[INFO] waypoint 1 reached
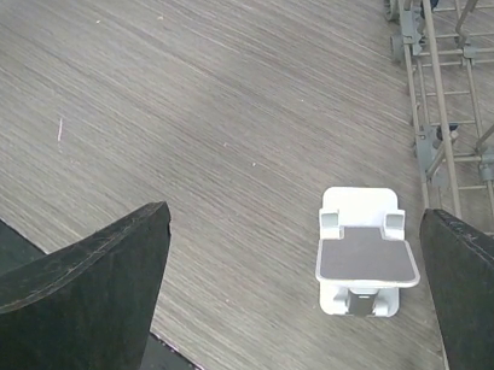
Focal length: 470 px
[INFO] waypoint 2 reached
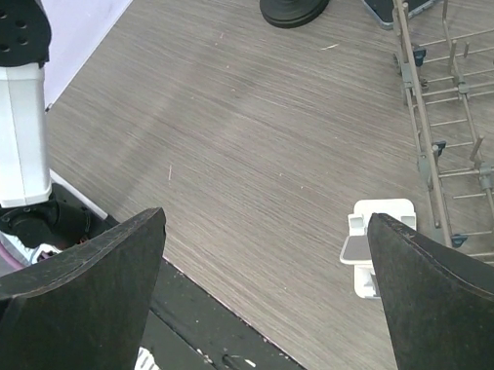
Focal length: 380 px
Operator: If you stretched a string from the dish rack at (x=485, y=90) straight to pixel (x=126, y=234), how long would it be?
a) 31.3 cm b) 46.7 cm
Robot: b)
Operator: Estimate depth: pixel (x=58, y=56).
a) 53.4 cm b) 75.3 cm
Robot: b)
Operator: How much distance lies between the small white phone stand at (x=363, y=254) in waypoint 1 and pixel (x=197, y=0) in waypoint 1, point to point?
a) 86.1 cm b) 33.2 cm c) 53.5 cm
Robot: b)
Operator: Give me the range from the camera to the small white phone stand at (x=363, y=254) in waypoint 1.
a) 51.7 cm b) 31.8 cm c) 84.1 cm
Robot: b)
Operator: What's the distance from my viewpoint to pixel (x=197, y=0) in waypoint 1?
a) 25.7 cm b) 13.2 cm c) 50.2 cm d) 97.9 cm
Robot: c)
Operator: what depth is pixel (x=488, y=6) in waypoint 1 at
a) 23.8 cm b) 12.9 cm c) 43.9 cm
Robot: c)
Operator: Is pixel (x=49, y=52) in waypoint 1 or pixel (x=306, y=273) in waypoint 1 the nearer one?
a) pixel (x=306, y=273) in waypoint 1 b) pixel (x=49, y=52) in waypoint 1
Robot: a)
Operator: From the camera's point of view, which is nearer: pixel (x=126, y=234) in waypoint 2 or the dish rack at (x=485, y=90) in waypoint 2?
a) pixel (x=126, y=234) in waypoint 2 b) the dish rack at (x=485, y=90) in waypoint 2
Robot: a)
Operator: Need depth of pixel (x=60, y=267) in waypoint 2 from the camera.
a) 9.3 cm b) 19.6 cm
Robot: a)
